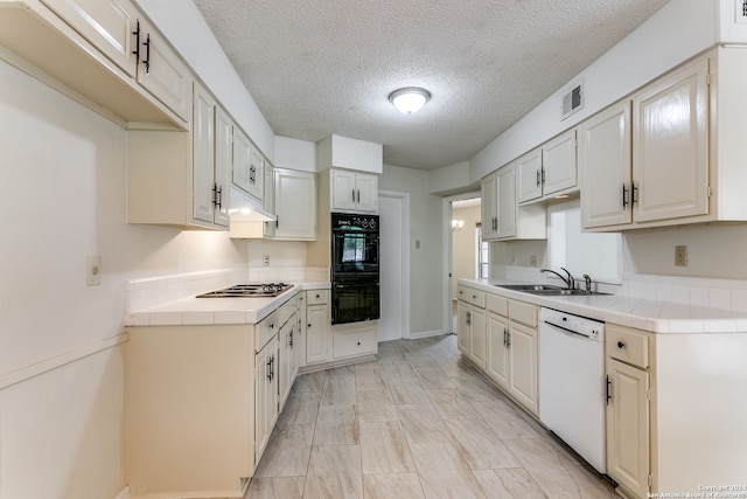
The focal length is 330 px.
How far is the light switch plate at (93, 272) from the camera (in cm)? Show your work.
Edges: (94, 255), (94, 285)
Actual span ≈ 13.5 cm
Span in pixels = 285 - 255 = 30 px
Depth = focal length * actual span / span in pixels = 330 * 13.5 / 30 = 148.5 cm
